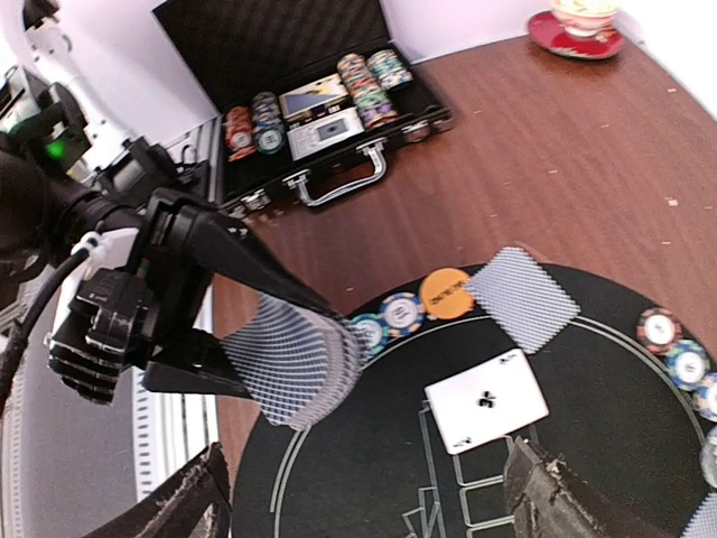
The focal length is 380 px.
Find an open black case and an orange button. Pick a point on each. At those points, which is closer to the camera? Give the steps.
Open black case: at (301, 101), depth ≈ 50.1 cm
Orange button: at (447, 293), depth ≈ 33.5 cm
Depths: 33.5 < 50.1
Closer: orange button
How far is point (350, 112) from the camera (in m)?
0.460
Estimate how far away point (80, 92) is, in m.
0.301
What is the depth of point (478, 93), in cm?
45.3
